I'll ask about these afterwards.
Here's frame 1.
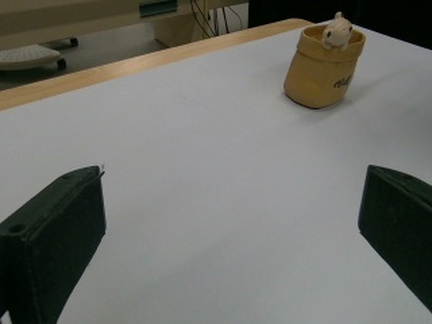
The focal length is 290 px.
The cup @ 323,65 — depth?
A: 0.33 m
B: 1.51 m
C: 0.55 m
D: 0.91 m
A: 0.33 m
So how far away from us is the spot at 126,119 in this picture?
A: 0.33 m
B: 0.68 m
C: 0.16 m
A: 0.33 m
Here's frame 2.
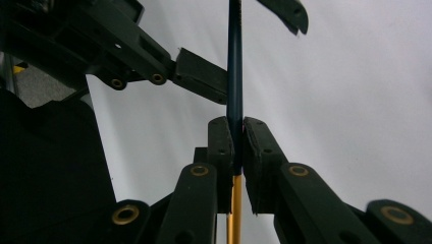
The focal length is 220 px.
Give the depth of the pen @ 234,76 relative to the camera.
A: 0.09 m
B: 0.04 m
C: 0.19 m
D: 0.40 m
A: 0.09 m
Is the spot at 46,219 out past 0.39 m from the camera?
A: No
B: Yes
A: No
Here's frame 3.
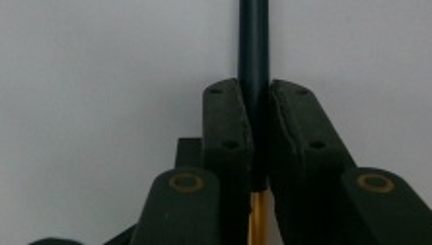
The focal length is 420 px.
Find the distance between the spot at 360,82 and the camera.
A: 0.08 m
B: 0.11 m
B: 0.11 m
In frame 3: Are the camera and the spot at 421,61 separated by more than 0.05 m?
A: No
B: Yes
B: Yes
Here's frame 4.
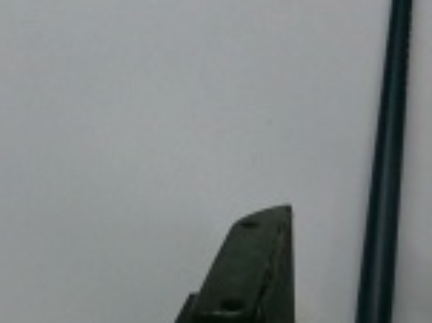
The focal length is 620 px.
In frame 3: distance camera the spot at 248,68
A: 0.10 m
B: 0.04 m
A: 0.10 m
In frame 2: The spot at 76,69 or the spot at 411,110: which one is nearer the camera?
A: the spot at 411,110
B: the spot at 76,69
B: the spot at 76,69
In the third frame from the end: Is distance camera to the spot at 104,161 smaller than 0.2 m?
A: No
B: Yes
A: No
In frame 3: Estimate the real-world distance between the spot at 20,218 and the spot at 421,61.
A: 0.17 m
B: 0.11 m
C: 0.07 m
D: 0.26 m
B: 0.11 m
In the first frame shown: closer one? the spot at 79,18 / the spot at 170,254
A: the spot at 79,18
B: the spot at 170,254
B: the spot at 170,254
